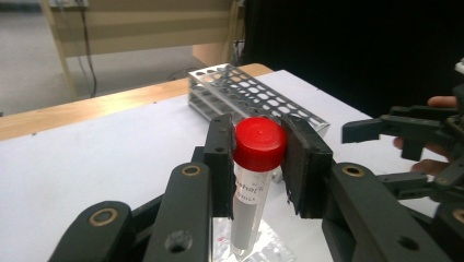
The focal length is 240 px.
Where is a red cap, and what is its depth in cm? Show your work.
Position in the image: (259, 133)
Edges: (236, 142), (284, 146)
Size in pixels = √((284 − 236)² + (146 − 142)²) = 48 px
Actual size ≈ 2.0 cm
Distance from the camera = focal length × actual size / size in pixels = 240 × 2.0 / 48 = 10.0 cm
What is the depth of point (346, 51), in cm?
114.0
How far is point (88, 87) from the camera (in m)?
1.730
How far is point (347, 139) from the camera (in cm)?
26.6
